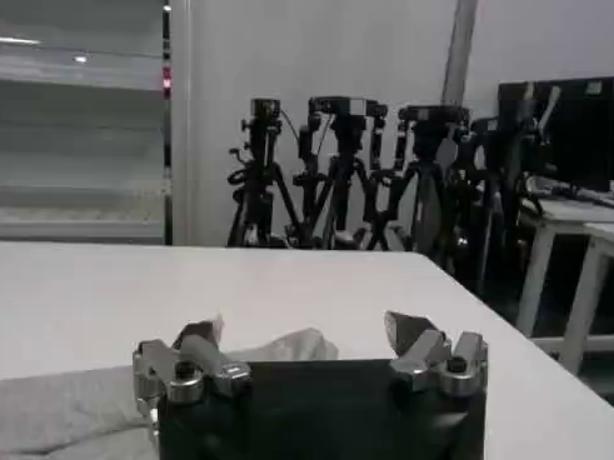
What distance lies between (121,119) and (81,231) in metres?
0.474

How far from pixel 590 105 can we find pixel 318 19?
990 millimetres

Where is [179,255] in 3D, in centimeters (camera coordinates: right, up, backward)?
(-20.9, -4.2, -67.0)

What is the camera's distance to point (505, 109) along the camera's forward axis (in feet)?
5.855

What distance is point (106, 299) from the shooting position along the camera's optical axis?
509mm

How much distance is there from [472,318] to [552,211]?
1.037 m

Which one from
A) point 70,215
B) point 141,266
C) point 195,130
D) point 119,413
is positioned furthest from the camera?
point 195,130

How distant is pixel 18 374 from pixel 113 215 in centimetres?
84.1

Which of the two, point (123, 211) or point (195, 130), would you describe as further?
point (195, 130)

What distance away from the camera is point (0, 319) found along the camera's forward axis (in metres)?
0.446

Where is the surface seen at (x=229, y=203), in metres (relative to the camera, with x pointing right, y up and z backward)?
(-0.312, 0.107, -1.655)

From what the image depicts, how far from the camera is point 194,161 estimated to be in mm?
1578

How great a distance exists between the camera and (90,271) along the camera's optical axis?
1.922 ft

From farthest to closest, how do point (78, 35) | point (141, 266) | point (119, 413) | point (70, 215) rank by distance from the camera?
point (78, 35), point (70, 215), point (141, 266), point (119, 413)

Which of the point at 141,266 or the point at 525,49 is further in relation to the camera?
the point at 525,49

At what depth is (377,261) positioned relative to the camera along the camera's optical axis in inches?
27.96

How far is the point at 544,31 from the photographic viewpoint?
70.61 inches

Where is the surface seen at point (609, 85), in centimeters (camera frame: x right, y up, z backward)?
(90.8, 43.3, -126.1)

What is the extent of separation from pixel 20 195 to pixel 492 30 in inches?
73.87

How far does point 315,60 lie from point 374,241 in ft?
2.519

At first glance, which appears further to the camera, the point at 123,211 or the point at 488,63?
the point at 488,63

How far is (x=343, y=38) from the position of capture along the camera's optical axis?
5.365 ft

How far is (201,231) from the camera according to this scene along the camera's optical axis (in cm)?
164.3
